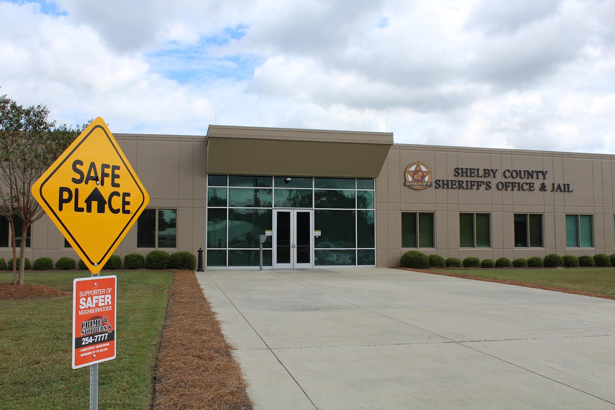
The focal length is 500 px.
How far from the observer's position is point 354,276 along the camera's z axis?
18.9m

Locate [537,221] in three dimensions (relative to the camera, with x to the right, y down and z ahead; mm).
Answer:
(11943, 847, 26109)

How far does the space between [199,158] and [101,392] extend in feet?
58.6

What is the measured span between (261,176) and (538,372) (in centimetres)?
1759

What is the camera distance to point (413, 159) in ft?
80.1

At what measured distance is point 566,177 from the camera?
26406mm

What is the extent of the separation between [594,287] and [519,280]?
8.08ft

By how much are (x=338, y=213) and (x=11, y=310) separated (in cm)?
1559

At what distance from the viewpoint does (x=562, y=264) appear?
82.9 feet

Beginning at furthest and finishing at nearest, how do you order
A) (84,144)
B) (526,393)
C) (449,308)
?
(449,308), (526,393), (84,144)

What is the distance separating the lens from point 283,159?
21875mm

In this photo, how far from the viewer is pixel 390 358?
6.59 metres

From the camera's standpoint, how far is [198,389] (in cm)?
509

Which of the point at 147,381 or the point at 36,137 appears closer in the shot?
the point at 147,381

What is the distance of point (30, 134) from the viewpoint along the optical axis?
1222cm

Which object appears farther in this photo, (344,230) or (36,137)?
(344,230)

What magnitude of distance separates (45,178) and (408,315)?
25.7ft

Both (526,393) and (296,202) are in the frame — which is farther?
(296,202)

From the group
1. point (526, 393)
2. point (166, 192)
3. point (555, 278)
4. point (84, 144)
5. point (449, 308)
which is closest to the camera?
point (84, 144)

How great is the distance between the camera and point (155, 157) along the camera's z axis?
21859 mm

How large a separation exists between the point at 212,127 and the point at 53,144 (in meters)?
8.51

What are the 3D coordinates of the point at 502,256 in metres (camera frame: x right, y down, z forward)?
(9.73, 2.57, 25.14)

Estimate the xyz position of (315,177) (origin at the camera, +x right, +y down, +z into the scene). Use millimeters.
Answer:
(387, -1260, 23172)
